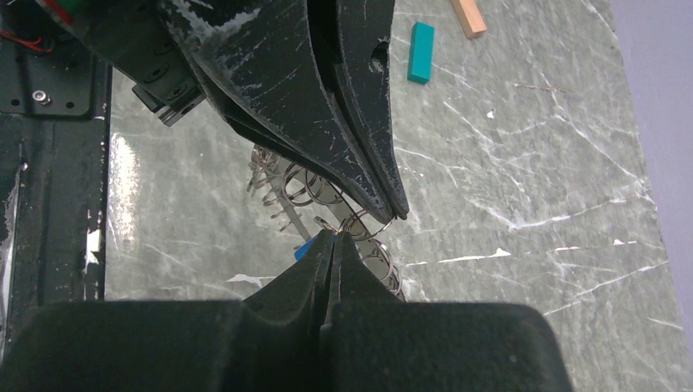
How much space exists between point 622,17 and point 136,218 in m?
0.751

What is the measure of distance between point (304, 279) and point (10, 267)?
339mm

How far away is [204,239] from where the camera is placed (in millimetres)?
351

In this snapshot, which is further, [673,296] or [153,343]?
[673,296]

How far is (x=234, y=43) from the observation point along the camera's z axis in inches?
2.41

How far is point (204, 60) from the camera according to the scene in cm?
6.0

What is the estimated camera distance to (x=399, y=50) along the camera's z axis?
45.4 centimetres

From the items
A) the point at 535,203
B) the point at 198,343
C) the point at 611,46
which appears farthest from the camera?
the point at 611,46

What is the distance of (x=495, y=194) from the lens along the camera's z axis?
0.457 metres

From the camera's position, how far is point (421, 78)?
0.444 m

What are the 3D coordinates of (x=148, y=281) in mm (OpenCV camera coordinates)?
(-179, 77, 331)

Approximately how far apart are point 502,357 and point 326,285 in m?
0.063

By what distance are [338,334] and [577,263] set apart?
1.777 ft

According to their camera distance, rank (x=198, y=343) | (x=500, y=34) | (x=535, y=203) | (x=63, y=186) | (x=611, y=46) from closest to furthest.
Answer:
(x=198, y=343), (x=63, y=186), (x=535, y=203), (x=500, y=34), (x=611, y=46)

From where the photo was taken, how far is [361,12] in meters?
0.083

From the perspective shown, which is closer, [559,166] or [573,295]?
[573,295]

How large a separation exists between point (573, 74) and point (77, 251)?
0.651 metres

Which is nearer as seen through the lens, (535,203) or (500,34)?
(535,203)

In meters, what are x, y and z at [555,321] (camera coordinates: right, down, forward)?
(0.257, 0.154, 0.449)

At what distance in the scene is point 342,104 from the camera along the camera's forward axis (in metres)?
0.104

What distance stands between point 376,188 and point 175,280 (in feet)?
0.900

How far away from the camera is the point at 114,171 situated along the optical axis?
0.338 meters

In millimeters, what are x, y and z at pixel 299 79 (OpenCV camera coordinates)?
(-10, -26, 82)
